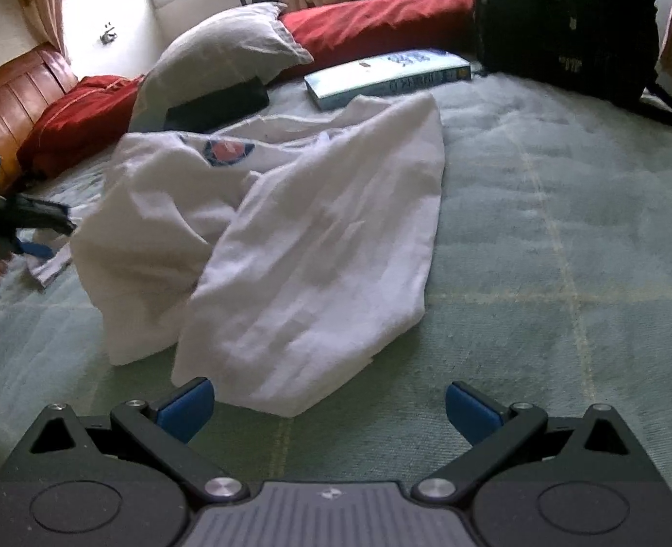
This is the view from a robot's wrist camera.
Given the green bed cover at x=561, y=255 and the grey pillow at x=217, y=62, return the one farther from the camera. The grey pillow
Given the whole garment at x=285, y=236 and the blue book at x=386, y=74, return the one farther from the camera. The blue book
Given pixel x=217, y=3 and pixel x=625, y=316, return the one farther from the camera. Pixel x=217, y=3
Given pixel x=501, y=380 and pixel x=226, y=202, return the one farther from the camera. Pixel x=226, y=202
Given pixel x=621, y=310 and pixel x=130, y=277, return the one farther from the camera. Pixel x=130, y=277
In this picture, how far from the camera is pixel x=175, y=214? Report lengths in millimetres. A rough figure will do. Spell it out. Two hundred fourteen millimetres
